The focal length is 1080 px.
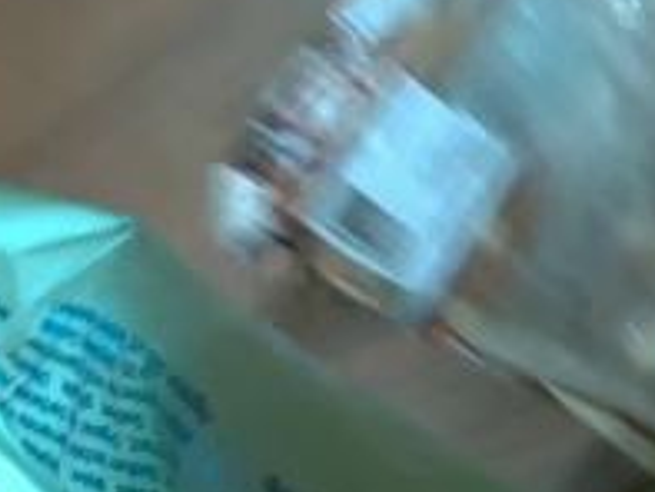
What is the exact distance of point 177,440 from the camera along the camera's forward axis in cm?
9.5

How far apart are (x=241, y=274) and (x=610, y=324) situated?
10.8 cm

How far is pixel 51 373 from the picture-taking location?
107mm

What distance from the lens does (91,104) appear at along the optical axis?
0.322 meters

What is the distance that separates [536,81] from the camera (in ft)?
0.862

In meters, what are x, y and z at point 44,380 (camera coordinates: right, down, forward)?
(-0.028, 0.014, 0.108)

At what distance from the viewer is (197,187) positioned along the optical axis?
1.047 ft

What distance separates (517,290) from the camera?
0.929 feet

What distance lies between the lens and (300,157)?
29.6 cm

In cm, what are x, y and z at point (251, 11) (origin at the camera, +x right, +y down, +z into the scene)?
(-2.1, -6.6, 31.2)

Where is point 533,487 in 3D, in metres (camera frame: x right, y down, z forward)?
(0.061, 0.071, 0.311)

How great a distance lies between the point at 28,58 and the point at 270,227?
0.286 feet

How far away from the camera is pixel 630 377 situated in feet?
0.914

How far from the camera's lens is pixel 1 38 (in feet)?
1.066
